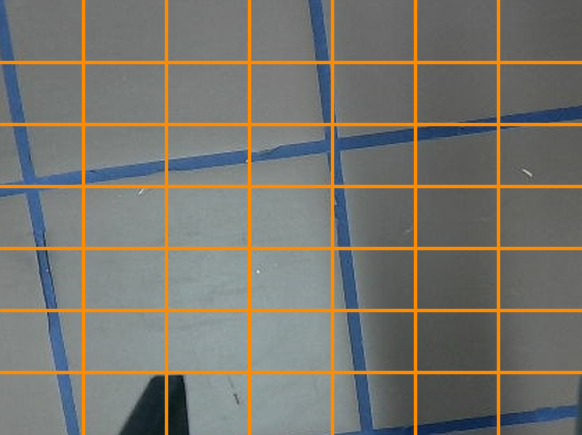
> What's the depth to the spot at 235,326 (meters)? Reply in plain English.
The spot at 235,326 has a depth from the camera of 0.522 m.
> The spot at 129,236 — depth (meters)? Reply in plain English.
Relative to the camera, the spot at 129,236 sits at a depth of 0.521 m.
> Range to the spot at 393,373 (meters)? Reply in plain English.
Seen from the camera, the spot at 393,373 lies at a depth of 0.515 m.
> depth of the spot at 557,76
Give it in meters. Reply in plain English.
Looking through the camera, the spot at 557,76 is about 0.480 m away.
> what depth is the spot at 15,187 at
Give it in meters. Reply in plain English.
In this image, the depth of the spot at 15,187 is roughly 0.524 m.
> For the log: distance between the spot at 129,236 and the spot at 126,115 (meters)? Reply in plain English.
In the real scene, the spot at 129,236 and the spot at 126,115 are separated by 0.094 m, point to point.
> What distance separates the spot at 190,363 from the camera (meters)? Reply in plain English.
The scene depth at the spot at 190,363 is 0.528 m.
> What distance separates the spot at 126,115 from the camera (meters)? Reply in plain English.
In this image, the depth of the spot at 126,115 is roughly 0.511 m.
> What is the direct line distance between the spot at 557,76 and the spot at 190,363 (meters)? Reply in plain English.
The spot at 557,76 and the spot at 190,363 sit about 0.364 m from each other.
